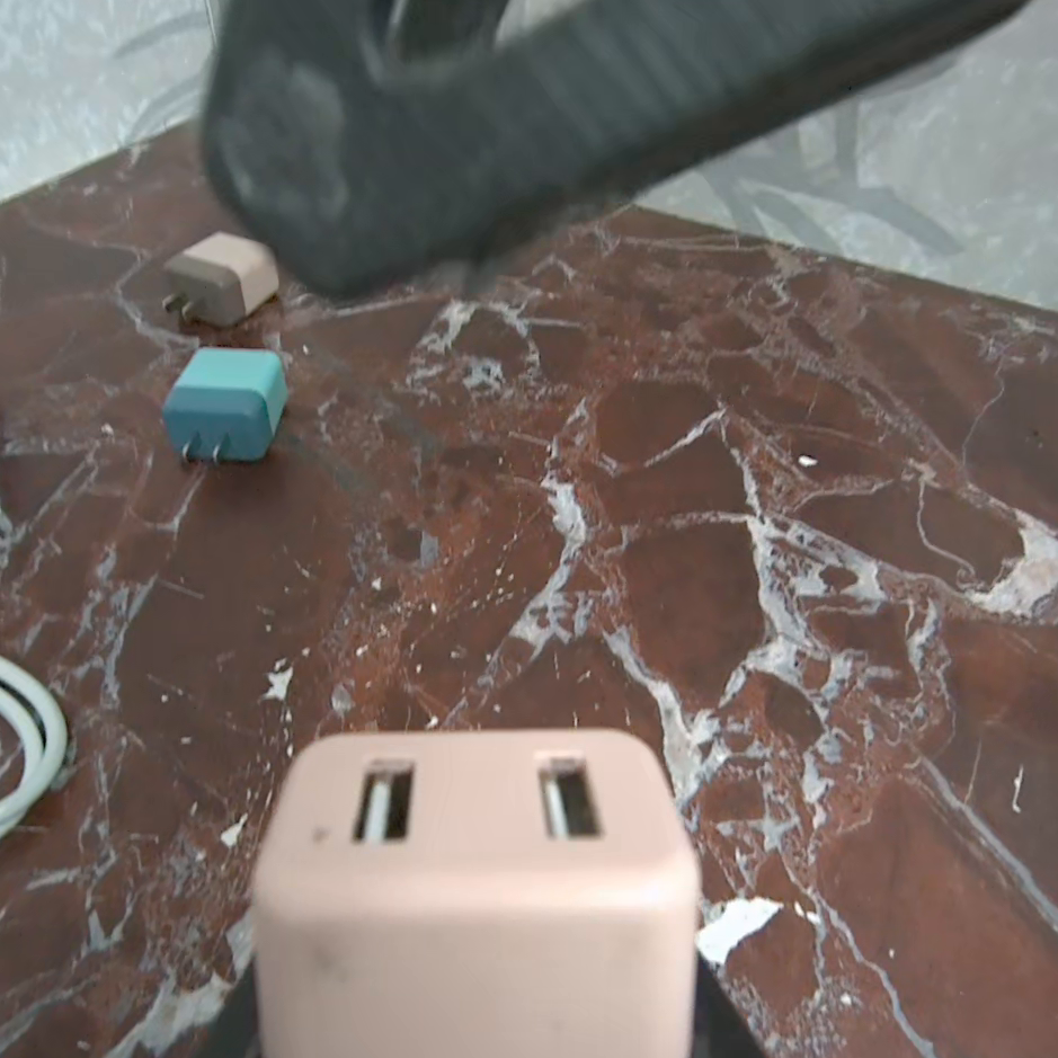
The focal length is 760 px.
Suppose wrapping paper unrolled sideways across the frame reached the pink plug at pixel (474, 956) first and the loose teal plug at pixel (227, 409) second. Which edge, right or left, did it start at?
Right.
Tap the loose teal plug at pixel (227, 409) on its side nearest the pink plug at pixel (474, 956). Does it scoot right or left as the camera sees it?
Left.
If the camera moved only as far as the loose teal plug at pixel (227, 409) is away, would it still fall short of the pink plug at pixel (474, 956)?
No.
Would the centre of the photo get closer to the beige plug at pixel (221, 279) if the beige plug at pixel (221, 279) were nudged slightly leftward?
No.
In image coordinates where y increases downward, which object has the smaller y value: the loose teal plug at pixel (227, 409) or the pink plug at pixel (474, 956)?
The loose teal plug.
